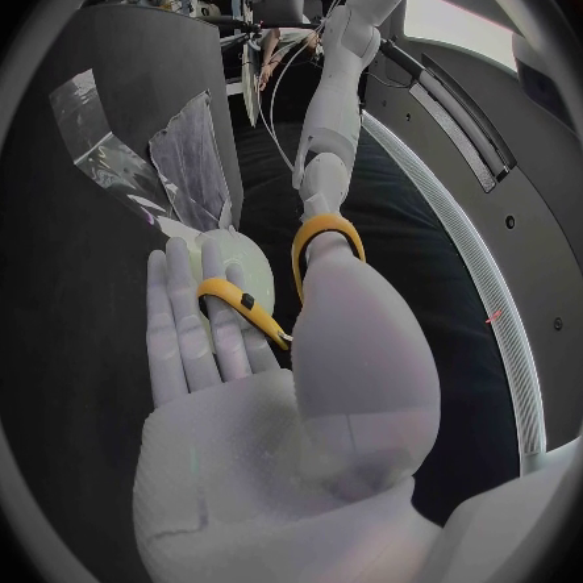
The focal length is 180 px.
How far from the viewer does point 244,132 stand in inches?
77.27

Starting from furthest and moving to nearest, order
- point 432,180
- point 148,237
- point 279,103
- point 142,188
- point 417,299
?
point 279,103 > point 432,180 > point 417,299 > point 148,237 > point 142,188

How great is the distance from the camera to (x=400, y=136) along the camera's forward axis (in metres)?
1.50

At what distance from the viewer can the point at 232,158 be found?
1.871 feet

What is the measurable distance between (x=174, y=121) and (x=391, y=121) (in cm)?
241.9

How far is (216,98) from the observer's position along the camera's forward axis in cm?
38.1

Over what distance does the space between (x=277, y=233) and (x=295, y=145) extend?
116.9cm

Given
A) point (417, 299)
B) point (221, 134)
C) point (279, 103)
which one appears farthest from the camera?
point (279, 103)

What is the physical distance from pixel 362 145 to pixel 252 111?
1413 millimetres

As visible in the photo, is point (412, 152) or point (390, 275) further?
point (412, 152)

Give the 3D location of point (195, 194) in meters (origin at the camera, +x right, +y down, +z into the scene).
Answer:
(-0.203, -0.165, 0.319)

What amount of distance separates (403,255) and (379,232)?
225 mm

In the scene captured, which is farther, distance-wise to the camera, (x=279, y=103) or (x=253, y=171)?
(x=279, y=103)

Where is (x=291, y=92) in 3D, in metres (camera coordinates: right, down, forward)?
(0.009, -2.192, 1.842)

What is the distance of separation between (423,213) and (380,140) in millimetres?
1138

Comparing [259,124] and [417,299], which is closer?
[417,299]

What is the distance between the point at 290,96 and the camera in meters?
1.88

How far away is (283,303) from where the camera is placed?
0.92 m

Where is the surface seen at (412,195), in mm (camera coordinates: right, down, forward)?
(1205, -755, 1416)

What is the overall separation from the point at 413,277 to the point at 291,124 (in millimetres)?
2225

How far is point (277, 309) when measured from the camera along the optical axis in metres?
0.89

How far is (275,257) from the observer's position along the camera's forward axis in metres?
1.05

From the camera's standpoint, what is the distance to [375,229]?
120.8 centimetres
